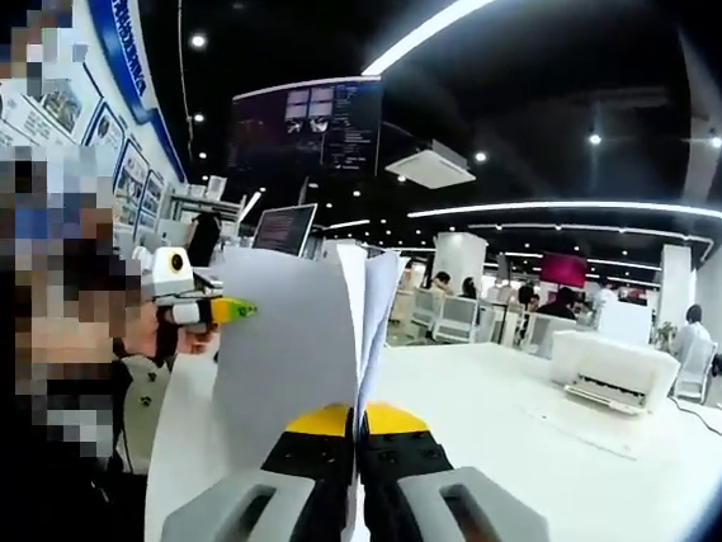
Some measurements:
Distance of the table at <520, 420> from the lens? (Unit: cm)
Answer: 36 cm
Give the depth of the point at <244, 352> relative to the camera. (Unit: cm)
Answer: 26 cm
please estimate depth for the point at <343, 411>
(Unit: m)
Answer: 0.10 m
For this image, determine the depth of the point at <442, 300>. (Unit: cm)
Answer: 324 cm
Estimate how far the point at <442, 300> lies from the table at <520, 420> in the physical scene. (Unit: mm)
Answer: 2967 mm
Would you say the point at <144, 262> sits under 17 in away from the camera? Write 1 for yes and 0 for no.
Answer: 1
